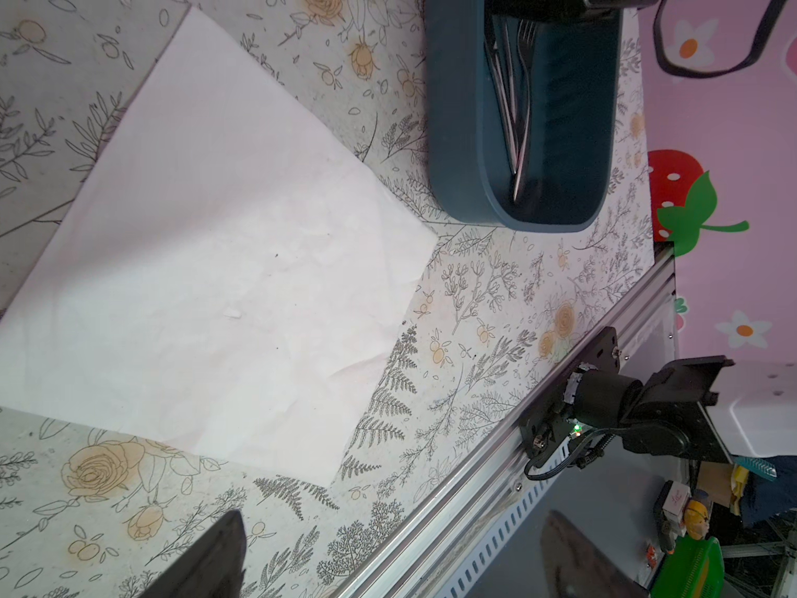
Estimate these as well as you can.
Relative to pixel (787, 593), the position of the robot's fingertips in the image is higher.
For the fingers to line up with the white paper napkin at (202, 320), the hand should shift 11 centimeters left.
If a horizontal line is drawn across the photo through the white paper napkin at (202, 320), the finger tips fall below it.
